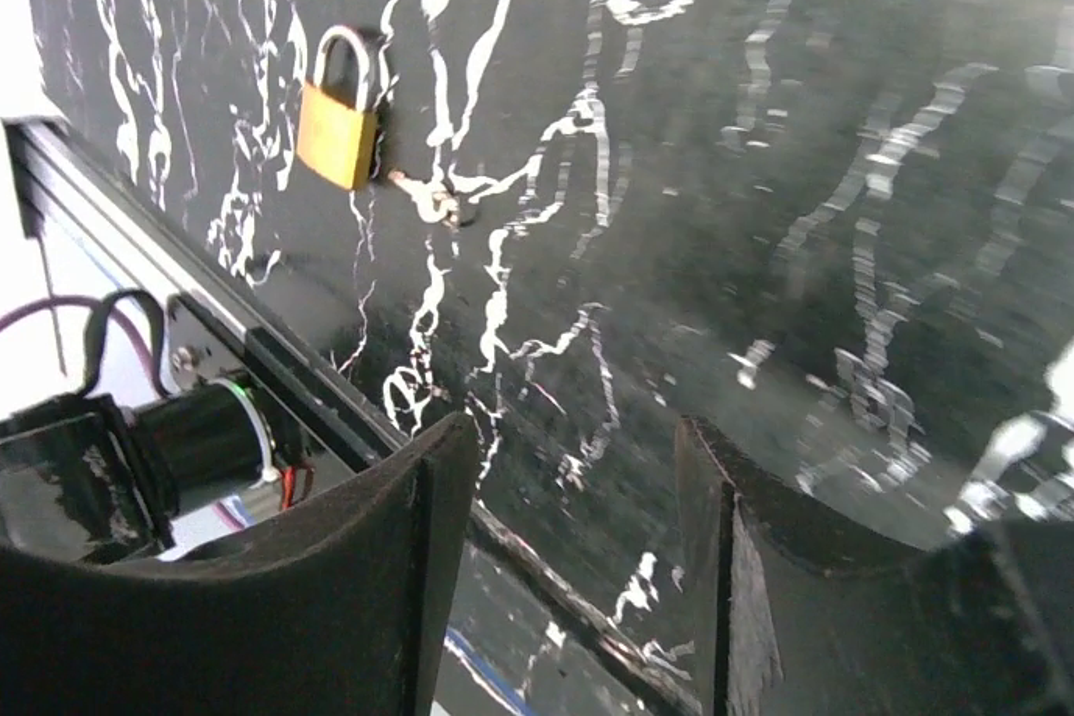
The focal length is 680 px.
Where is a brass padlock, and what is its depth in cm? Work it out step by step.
Pixel: (337, 127)
Opposite edges: (331, 181), (349, 29)
Apparent size = sqrt((349 - 331)**2 + (181 - 29)**2) = 153 px
True size ~ 5.7 cm
Depth = focal length * true size / apparent size = 680 * 5.7 / 153 = 25.3 cm
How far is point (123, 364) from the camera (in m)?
0.495
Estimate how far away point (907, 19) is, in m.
0.149
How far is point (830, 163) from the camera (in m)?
0.167
